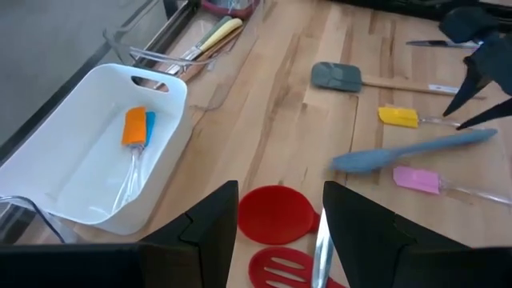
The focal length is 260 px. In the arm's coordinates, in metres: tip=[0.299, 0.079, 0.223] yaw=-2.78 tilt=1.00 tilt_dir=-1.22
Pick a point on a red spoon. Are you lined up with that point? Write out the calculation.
Red spoon: pixel (275, 215)
Where the gripper would land, going straight down: (264, 283)
Gap right in the picture ≈ 0.013 m
Gap up in the picture ≈ 0.065 m
Picture right, in the arm's axes = (cos(yaw), sin(yaw)) = (cos(-2.78), sin(-2.78)) = (-0.935, -0.354)
Picture up, in the arm's axes = (-sin(yaw), cos(yaw)) = (0.354, -0.935)
Move = gap right · picture right + gap up · picture up = 0.013 · (-0.935, -0.354) + 0.065 · (0.354, -0.935) = (0.011, -0.065) m
Target = tip + move = (0.299, 0.079) + (0.011, -0.065) = (0.310, 0.014) m
Distance to move = √(0.011² + (-0.065)²) = 0.066 m
Lined up (within 0.02 m)? 0.066 ≥ 0.02, so no
